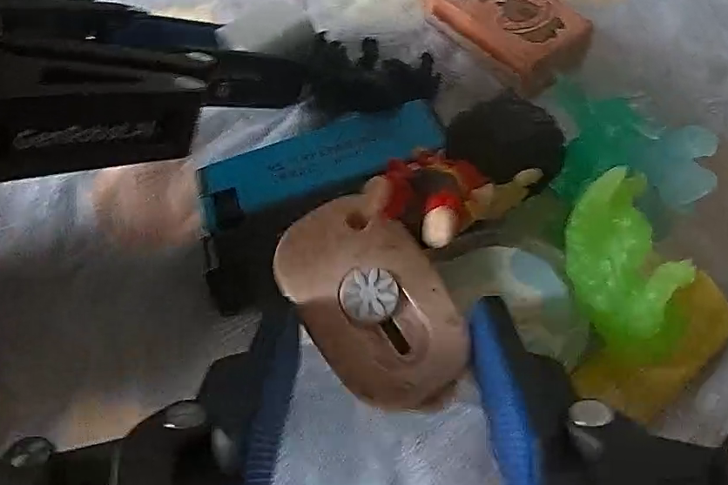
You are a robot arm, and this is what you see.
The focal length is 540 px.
Query: If you nudge a selection box from the red-clothed doll to the blue lighter on this image using arrow keys, do you press right or left?
Result: left
Query: If the image were flipped vertically, which would be further left, the red-clothed doll or the blue lighter?
Result: the blue lighter
